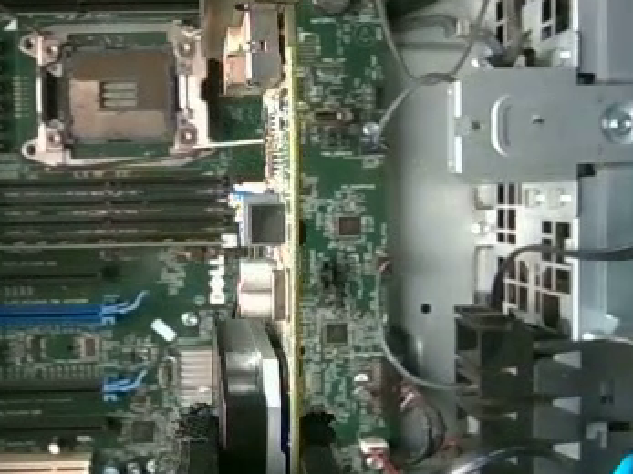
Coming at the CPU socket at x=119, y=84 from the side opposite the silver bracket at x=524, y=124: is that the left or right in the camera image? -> left
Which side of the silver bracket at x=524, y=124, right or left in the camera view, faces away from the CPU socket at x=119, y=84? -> right
